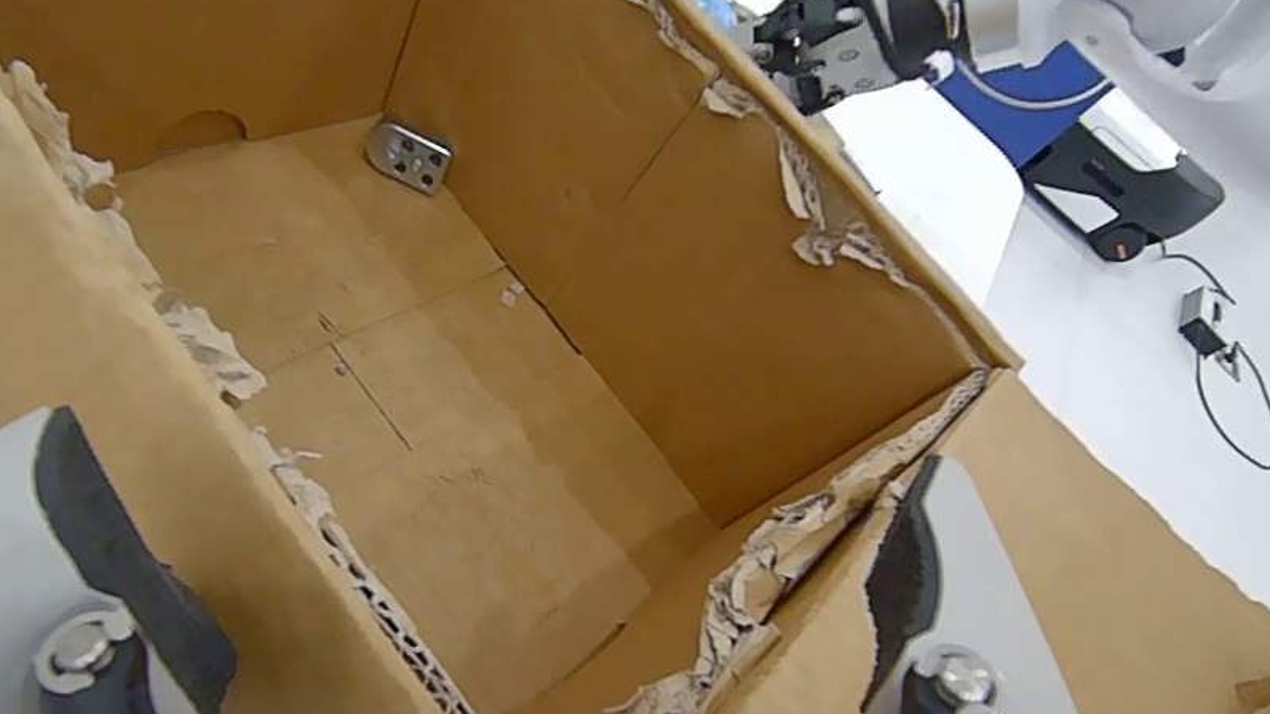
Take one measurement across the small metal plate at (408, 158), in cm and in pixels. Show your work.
Physical size ≈ 4.6 cm
Edge pixels: (368, 139), (447, 175)
Size in pixels = √((447 − 368)² + (175 − 139)²) = 87 px
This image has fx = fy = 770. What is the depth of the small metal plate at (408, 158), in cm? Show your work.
Distance = focal length × physical size ÷ size in pixels = 770 × 4.6 ÷ 87 = 40.7 cm
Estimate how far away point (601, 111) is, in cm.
35.0
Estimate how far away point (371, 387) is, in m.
0.343
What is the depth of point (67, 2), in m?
0.266
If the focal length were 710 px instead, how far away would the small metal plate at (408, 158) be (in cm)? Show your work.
Distance = focal length × physical size ÷ size in pixels = 710 × 4.6 ÷ 87 = 37.5 cm
